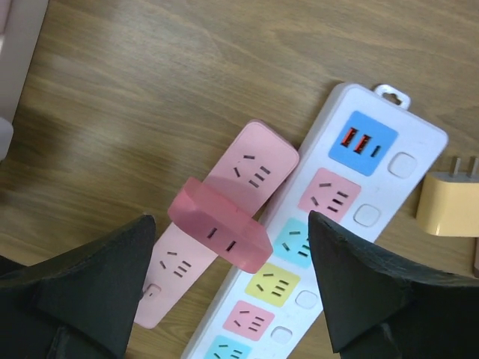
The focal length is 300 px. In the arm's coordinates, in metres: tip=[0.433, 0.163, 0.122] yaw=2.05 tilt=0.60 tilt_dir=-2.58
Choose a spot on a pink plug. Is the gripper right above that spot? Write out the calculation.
Pink plug: pixel (218, 233)
Spot straight below the gripper: (238, 185)
Error right in the picture ≈ -0.006 m
Error up in the picture ≈ -0.010 m
Picture right, in the arm's axes = (cos(yaw), sin(yaw)) = (cos(2.05), sin(2.05)) = (-0.461, 0.887)
Picture up, in the arm's axes = (-sin(yaw), cos(yaw)) = (-0.887, -0.461)
Move = error right * picture right + error up * picture up = -0.006 * (-0.461, 0.887) + (-0.010) * (-0.887, -0.461) = (0.012, -0.001) m
Goal = tip + move = (0.433, 0.163) + (0.012, -0.001) = (0.445, 0.162) m
Distance to move = sqrt(0.012^2 + (-0.001)^2) = 0.012 m
Lined up (within 0.02 m)? 0.012 < 0.02, so yes
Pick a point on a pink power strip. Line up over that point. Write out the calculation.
Pink power strip: pixel (255, 168)
Spot straight below the gripper: (238, 185)
Error right in the picture ≈ 0.012 m
Error up in the picture ≈ 0.013 m
Picture right, in the arm's axes = (cos(yaw), sin(yaw)) = (cos(2.05), sin(2.05)) = (-0.461, 0.887)
Picture up, in the arm's axes = (-sin(yaw), cos(yaw)) = (-0.887, -0.461)
Move = error right * picture right + error up * picture up = 0.012 * (-0.461, 0.887) + 0.013 * (-0.887, -0.461) = (-0.017, 0.005) m
Goal = tip + move = (0.433, 0.163) + (-0.017, 0.005) = (0.416, 0.168) m
Distance to move = sqrt((-0.017)^2 + 0.005^2) = 0.018 m
Lined up already (within 0.02 m)? 0.018 < 0.02, so yes
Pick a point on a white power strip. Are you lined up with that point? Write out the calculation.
White power strip: pixel (352, 202)
Spot straight below the gripper: (238, 185)
Error right in the picture ≈ 0.079 m
Error up in the picture ≈ -0.012 m
Picture right, in the arm's axes = (cos(yaw), sin(yaw)) = (cos(2.05), sin(2.05)) = (-0.461, 0.887)
Picture up, in the arm's axes = (-sin(yaw), cos(yaw)) = (-0.887, -0.461)
Move = error right * picture right + error up * picture up = 0.079 * (-0.461, 0.887) + (-0.012) * (-0.887, -0.461) = (-0.026, 0.076) m
Goal = tip + move = (0.433, 0.163) + (-0.026, 0.076) = (0.407, 0.239) m
Distance to move = sqrt((-0.026)^2 + 0.076^2) = 0.080 m
Lined up (within 0.02 m)? 0.080 >= 0.02, so no
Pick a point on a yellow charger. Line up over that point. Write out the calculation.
Yellow charger: pixel (447, 202)
Spot straight below the gripper: (238, 185)
Error right in the picture ≈ 0.146 m
Error up in the picture ≈ -0.013 m
Picture right, in the arm's axes = (cos(yaw), sin(yaw)) = (cos(2.05), sin(2.05)) = (-0.461, 0.887)
Picture up, in the arm's axes = (-sin(yaw), cos(yaw)) = (-0.887, -0.461)
Move = error right * picture right + error up * picture up = 0.146 * (-0.461, 0.887) + (-0.013) * (-0.887, -0.461) = (-0.056, 0.135) m
Goal = tip + move = (0.433, 0.163) + (-0.056, 0.135) = (0.377, 0.298) m
Distance to move = sqrt((-0.056)^2 + 0.135^2) = 0.146 m
Lined up already (within 0.02 m)? 0.146 >= 0.02, so no
